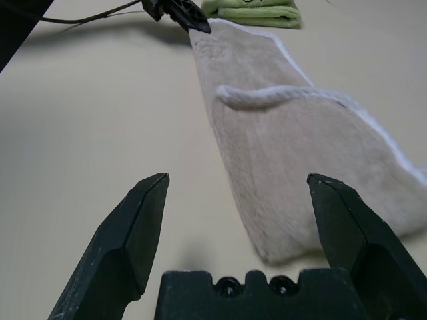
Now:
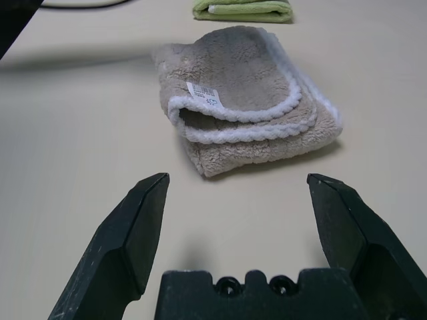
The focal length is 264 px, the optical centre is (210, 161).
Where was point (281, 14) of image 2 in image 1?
[289, 19]
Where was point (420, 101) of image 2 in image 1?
[423, 109]
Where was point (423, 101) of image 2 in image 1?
[426, 109]
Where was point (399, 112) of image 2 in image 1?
[401, 119]
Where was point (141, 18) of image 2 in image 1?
hidden
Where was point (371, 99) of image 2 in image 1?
[374, 105]
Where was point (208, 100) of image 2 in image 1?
moved
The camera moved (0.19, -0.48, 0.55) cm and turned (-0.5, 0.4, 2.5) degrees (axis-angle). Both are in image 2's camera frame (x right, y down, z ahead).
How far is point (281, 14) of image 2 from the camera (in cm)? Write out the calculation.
In image 1: (289, 19)
Lens distortion: small
With the camera's turn undone = (289, 19) rotated by (0.5, -0.4, -2.5) degrees = (281, 13)
Disparity in y = 13 - 14 = -1 px, too small to triangulate
Depth by eye ~ 46.3 cm
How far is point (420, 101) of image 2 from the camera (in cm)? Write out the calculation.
In image 1: (423, 109)
Lens distortion: small
With the camera's turn undone = (423, 109) rotated by (0.5, -0.4, -2.5) degrees = (418, 98)
Disparity in y = 98 - 101 = -3 px, too small to triangulate
Depth by eye ~ 29.2 cm
